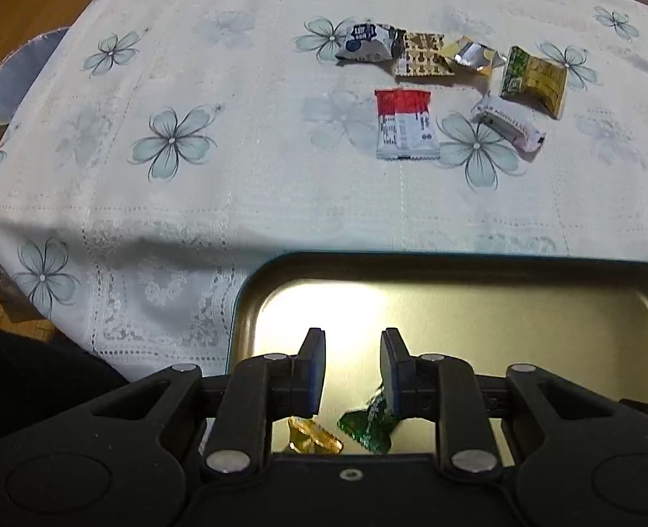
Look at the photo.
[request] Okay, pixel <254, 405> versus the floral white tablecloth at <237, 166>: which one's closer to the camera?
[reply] The nearer one is pixel <254, 405>.
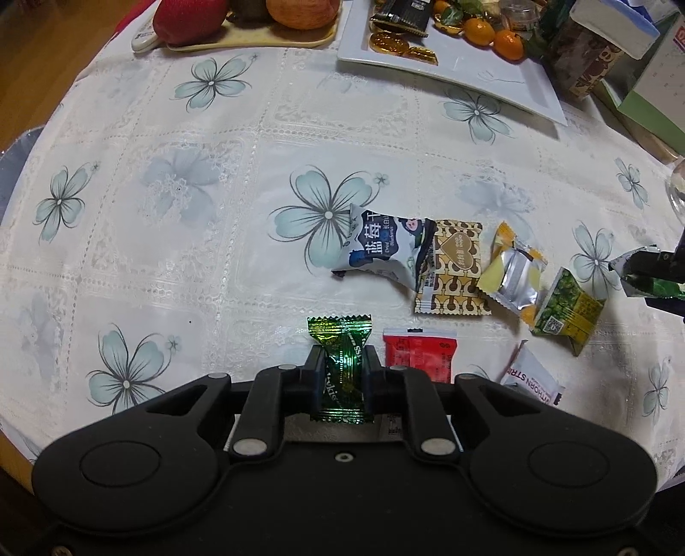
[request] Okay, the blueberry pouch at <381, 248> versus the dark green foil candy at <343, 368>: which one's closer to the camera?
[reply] The nearer one is the dark green foil candy.
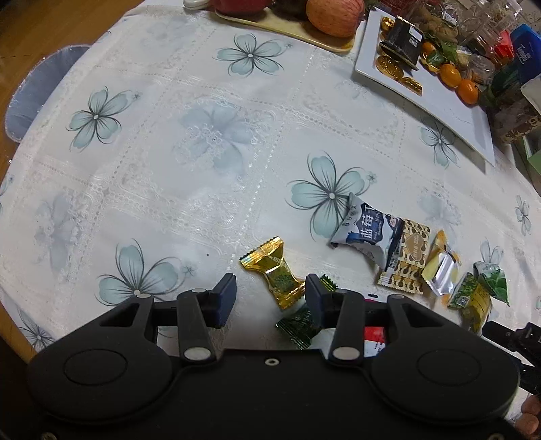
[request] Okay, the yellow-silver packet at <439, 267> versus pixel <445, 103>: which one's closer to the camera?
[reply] The nearer one is the yellow-silver packet at <439, 267>.
